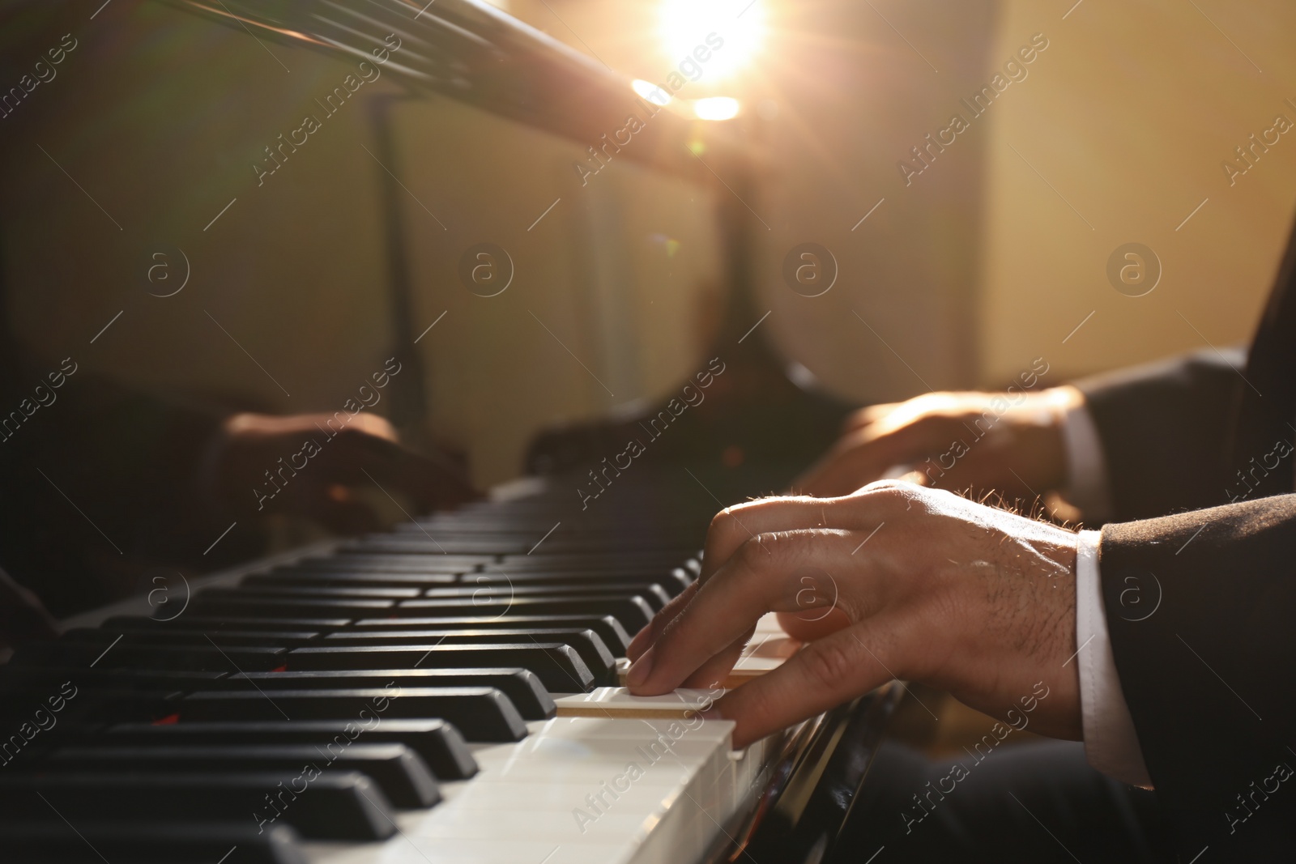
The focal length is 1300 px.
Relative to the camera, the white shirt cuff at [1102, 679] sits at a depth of 0.367 m.
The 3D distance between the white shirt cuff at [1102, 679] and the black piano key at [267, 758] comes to 0.226 m.
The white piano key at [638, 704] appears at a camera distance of 0.337 m.
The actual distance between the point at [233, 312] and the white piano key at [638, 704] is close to 0.182 m.
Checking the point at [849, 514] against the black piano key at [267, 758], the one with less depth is the black piano key at [267, 758].
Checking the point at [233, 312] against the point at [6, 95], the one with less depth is the point at [6, 95].
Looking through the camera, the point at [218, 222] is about 0.401 m away.
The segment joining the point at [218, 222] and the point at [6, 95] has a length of 0.077 m.
